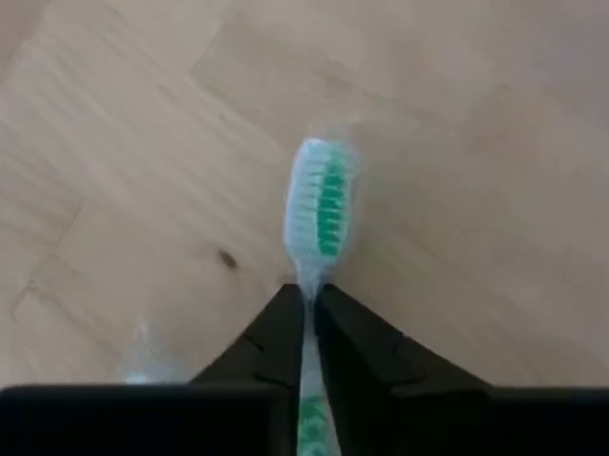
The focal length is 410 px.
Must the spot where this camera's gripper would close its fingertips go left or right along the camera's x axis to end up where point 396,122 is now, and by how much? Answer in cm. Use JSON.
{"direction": "right", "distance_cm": 2.1}

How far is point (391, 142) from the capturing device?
99mm

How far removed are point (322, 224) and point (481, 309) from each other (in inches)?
1.64

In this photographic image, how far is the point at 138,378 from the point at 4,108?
0.273ft

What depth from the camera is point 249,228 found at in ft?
0.34

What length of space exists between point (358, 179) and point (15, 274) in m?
0.10

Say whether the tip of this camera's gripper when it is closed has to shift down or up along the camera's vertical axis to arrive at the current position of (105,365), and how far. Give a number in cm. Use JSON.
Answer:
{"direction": "down", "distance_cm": 1.8}

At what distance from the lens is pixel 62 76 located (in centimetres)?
10.5

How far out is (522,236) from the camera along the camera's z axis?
0.10 meters

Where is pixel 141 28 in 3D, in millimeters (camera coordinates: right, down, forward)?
(-42, -52, 103)

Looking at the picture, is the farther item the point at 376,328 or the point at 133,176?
the point at 133,176

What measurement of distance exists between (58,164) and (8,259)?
3.1cm

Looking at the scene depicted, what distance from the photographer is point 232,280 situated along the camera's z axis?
0.10 metres

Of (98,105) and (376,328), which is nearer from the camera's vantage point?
(376,328)

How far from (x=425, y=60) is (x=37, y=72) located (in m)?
0.10

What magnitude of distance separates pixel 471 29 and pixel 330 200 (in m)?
0.05

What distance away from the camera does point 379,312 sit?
10.1cm

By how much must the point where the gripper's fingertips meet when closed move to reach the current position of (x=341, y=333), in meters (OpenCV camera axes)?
(0.006, 0.001, -0.030)

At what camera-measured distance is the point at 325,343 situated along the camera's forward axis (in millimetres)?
92

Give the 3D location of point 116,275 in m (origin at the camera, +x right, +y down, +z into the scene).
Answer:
(-0.050, 0.013, 0.105)

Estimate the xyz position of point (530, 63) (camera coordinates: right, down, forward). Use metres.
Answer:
(0.050, -0.037, 0.096)

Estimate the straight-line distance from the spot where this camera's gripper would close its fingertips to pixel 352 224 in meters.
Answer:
0.02

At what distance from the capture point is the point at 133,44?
0.10 m

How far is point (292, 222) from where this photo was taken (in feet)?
0.33

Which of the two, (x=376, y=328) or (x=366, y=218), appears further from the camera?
(x=366, y=218)
